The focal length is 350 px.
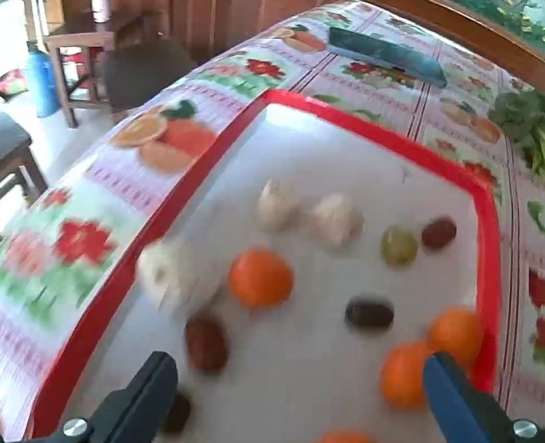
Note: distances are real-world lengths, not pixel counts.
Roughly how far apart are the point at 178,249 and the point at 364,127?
0.178 metres

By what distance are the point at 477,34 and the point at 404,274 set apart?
1186mm

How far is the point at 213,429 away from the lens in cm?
14.4

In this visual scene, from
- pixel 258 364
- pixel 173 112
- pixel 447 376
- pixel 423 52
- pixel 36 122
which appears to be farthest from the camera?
pixel 36 122

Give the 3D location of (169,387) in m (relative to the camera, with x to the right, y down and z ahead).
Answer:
(-0.033, 0.051, 0.097)

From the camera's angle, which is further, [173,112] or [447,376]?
[173,112]

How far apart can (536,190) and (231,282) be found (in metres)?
0.347

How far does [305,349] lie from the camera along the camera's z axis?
17.6 centimetres

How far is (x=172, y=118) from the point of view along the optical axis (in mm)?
270

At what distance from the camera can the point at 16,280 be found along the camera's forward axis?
170 millimetres

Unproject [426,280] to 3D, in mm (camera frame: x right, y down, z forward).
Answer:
(102, 38, 214)

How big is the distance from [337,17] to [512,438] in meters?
0.571

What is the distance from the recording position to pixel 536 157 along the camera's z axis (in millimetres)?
322

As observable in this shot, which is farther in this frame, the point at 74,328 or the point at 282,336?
the point at 282,336

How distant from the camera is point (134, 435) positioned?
7.2 cm

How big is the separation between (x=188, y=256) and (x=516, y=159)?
1.243ft

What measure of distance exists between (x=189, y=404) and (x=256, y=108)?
0.700ft

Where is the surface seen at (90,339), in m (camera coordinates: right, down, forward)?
(-0.091, 0.055, 0.149)

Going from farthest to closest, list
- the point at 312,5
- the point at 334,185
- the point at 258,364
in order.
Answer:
the point at 312,5, the point at 334,185, the point at 258,364

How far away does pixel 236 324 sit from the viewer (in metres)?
0.180

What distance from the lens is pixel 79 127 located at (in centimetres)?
138.8

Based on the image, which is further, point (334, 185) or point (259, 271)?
point (334, 185)

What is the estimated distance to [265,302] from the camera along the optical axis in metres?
0.174
